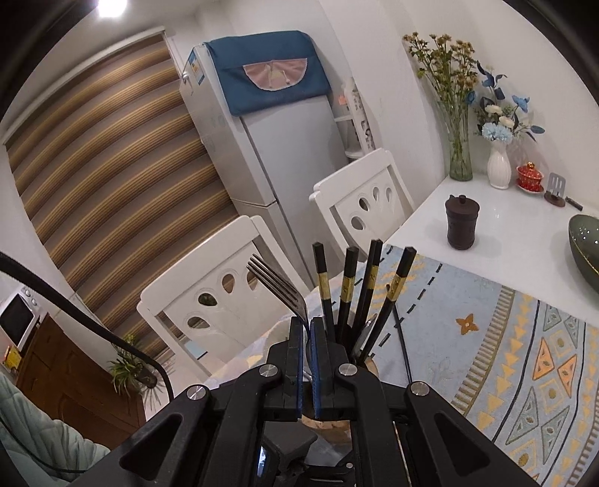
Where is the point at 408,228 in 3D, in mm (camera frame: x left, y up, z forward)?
(-268, 92, 526)

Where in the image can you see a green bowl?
(586,247)

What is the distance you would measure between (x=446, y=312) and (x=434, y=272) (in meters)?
0.099

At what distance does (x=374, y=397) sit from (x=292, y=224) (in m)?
0.995

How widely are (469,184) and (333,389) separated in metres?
0.827

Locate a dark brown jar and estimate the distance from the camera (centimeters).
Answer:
(462,225), 36.8 centimeters

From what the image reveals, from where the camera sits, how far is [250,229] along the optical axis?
512mm

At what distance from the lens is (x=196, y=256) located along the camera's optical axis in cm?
45.9

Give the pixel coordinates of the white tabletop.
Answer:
(524,221)

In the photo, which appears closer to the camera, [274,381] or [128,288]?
[274,381]

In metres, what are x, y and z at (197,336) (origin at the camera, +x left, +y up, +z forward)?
(0.238, -0.163, 0.478)

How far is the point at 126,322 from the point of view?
4.044 feet

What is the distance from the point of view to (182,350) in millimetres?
452

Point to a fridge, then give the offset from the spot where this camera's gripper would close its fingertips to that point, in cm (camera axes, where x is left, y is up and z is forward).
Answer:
(270, 150), offset (12.5, 50.1, 71.6)

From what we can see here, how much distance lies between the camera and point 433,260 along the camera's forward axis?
41.3 cm

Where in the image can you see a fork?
(277, 289)

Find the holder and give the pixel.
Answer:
(330, 423)

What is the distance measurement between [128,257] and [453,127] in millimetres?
1741

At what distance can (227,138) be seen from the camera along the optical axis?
2.645 ft

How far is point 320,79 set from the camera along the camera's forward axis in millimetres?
807

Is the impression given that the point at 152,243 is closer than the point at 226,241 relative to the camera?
No

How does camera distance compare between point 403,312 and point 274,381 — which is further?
point 403,312

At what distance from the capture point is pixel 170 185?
3.899ft
